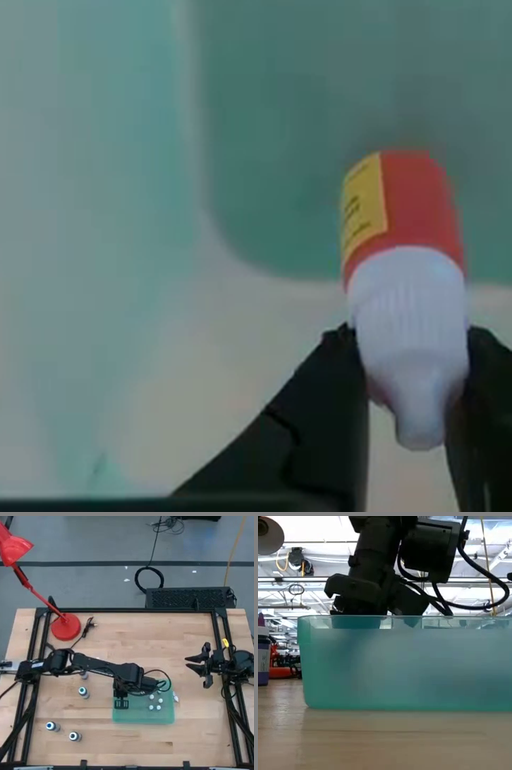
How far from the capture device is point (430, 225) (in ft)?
0.32

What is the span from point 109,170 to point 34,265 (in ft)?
0.10

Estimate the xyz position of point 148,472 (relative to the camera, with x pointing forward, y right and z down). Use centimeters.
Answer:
(18.6, -2.7, 5.7)

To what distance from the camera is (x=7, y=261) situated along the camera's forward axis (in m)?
0.15

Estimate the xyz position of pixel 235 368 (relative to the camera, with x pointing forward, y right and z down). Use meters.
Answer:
(0.159, -0.004, 0.026)

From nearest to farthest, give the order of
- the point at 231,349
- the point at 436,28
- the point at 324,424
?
1. the point at 324,424
2. the point at 436,28
3. the point at 231,349

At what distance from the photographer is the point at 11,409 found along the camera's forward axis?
0.18m

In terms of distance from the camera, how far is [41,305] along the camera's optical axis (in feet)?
0.51

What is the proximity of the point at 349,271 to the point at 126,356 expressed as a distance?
0.258 feet

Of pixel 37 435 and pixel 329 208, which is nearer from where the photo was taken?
pixel 329 208

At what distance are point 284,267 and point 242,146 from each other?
0.03 meters

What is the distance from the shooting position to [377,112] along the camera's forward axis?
116 millimetres

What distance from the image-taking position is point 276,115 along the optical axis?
4.69 inches

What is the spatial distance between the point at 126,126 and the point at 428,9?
5.6cm

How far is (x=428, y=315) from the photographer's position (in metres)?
0.09

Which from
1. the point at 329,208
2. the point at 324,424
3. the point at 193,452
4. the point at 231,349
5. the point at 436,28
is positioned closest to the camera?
the point at 324,424

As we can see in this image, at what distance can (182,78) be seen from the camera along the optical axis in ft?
0.39

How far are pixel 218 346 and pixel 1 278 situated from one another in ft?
0.16

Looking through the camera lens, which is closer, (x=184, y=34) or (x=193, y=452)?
(x=184, y=34)

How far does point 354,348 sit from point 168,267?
0.194 ft

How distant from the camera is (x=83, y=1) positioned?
0.11 meters

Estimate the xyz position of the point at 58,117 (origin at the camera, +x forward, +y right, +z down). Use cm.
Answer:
(12.5, -3.5, -2.5)

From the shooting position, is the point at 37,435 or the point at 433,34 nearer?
the point at 433,34
